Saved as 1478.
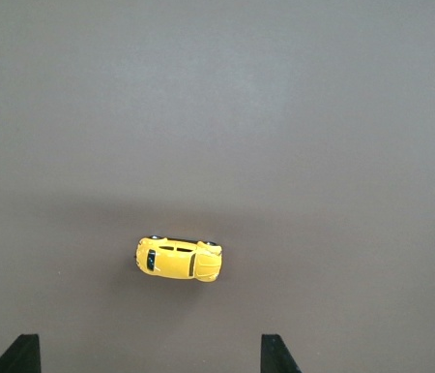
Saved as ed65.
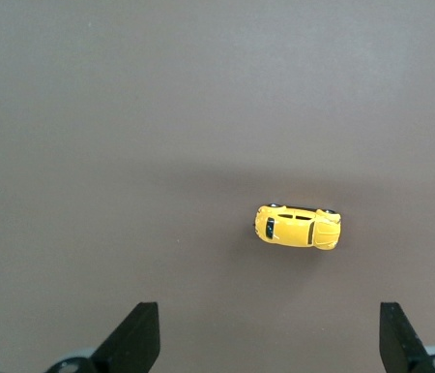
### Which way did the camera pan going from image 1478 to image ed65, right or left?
left

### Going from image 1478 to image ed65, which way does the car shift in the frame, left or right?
right

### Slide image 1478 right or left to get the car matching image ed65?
right

